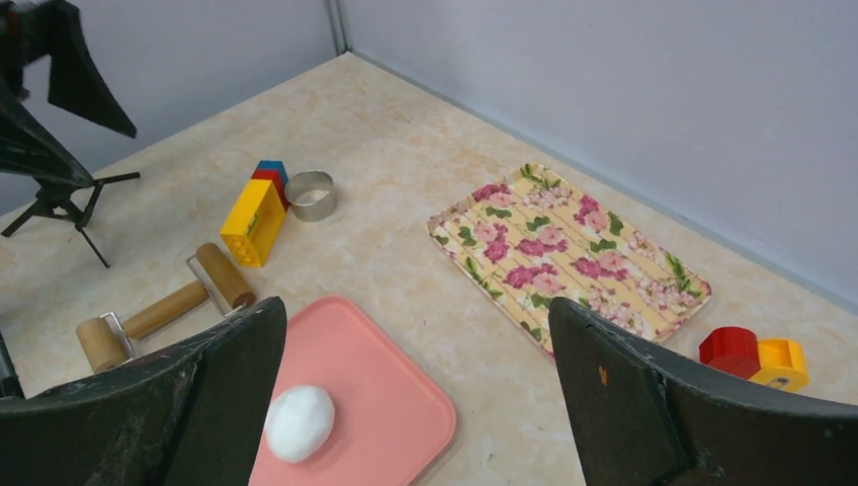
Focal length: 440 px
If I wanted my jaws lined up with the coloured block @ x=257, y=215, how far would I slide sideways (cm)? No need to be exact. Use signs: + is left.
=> +21
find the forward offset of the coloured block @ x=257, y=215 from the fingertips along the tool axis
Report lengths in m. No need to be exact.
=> 0.30
